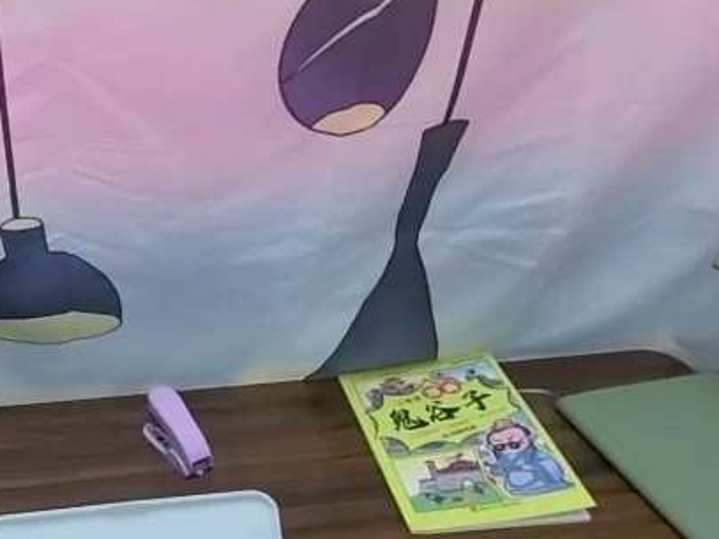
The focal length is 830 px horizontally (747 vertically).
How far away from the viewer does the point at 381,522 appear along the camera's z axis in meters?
0.642

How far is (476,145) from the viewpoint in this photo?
2.111 ft

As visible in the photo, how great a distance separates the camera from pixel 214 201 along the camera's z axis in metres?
0.573

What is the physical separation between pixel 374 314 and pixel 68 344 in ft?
0.863

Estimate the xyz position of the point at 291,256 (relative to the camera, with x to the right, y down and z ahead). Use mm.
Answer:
(-51, -11, 631)

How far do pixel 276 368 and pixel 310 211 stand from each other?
8.15 inches

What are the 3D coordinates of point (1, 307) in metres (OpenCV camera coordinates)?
(-0.269, 0.028, 0.594)

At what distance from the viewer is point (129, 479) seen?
0.644m

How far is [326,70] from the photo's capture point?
1.772ft

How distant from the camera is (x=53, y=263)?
57.9 centimetres

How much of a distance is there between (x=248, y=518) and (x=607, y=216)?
388 mm

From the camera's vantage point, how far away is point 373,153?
0.608 meters

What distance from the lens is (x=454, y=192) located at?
0.670 metres

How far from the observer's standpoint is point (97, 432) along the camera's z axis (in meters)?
0.683

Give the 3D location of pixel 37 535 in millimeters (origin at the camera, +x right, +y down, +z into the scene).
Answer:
(-204, 190, 492)
